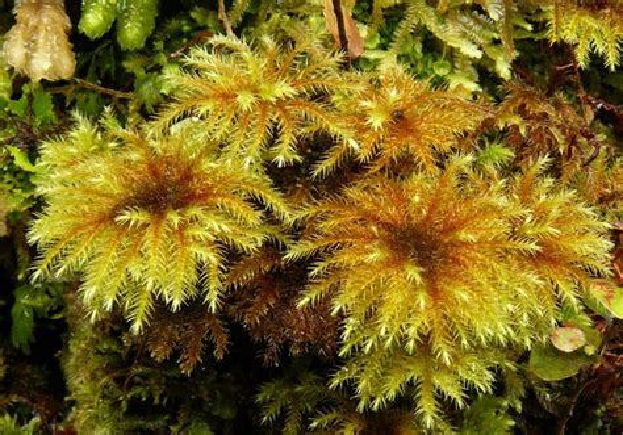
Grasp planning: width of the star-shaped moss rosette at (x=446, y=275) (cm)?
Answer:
4.9 centimetres.
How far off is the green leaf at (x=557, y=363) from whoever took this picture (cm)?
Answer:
16.9 centimetres.
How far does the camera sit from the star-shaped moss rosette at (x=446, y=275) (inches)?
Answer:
6.3 inches.
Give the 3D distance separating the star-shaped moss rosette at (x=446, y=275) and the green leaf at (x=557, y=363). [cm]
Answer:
2.6 centimetres.
